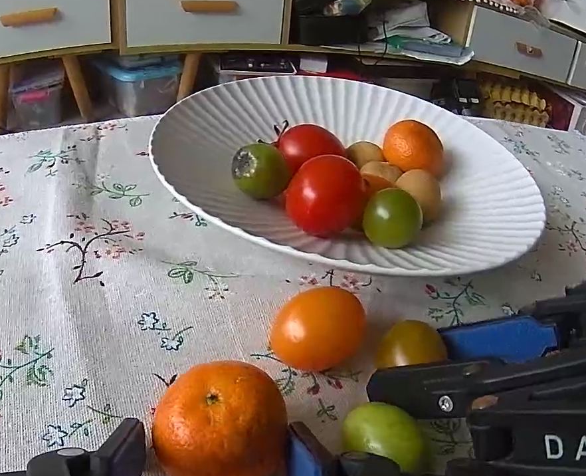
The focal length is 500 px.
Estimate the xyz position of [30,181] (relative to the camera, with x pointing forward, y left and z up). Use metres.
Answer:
(0.274, 0.159, 0.040)

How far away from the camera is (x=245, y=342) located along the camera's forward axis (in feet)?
0.65

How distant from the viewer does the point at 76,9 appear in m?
0.92

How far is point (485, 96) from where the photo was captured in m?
1.44

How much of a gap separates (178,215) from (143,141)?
0.314 ft

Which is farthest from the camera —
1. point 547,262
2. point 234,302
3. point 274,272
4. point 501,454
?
point 547,262

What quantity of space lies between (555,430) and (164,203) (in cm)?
23.2

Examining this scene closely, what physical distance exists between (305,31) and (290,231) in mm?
1040

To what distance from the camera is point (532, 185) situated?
25.8 centimetres

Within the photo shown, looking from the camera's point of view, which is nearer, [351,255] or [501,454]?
[501,454]

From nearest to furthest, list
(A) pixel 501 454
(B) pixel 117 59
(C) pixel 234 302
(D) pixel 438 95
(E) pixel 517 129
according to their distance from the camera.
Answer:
(A) pixel 501 454, (C) pixel 234 302, (E) pixel 517 129, (B) pixel 117 59, (D) pixel 438 95

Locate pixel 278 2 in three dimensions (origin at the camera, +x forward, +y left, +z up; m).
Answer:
(1.076, 0.016, 0.558)

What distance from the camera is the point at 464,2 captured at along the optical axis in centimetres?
122.9

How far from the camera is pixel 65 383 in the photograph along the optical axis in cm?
16.5

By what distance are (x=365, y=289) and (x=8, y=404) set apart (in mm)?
165

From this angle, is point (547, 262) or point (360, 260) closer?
point (360, 260)

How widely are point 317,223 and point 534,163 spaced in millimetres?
301

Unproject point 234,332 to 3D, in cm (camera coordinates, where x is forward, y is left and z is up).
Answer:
(20.0, 2.4, -3.9)

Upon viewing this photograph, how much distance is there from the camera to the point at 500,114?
1487 mm

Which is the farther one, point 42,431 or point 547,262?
point 547,262

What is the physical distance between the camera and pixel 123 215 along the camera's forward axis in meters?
0.26

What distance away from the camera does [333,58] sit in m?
1.25

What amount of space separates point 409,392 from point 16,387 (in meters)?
0.14
